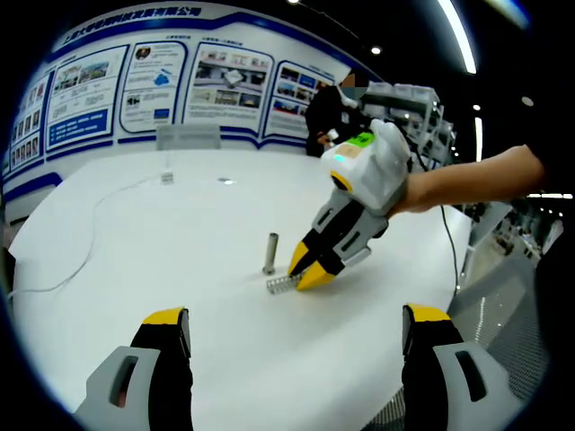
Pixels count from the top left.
- 3D distance between the pin located at column 269, row 253 and the spring located at column 281, row 284 (meters): 0.04
- farther from viewpoint the spring located at column 281, row 284 vs the point at column 298, row 351: spring located at column 281, row 284
- the pin located at column 269, row 253 observed depth (meters): 0.23
- measured depth of the point at column 240, row 127 (meters): 2.02
- the point at column 423, row 302 range from camera (meters): 0.23
- depth order the point at column 314, row 140 vs the point at column 205, row 155 - farther: point at column 314, row 140
- camera-to-point at column 320, row 195 distance (meters): 0.57
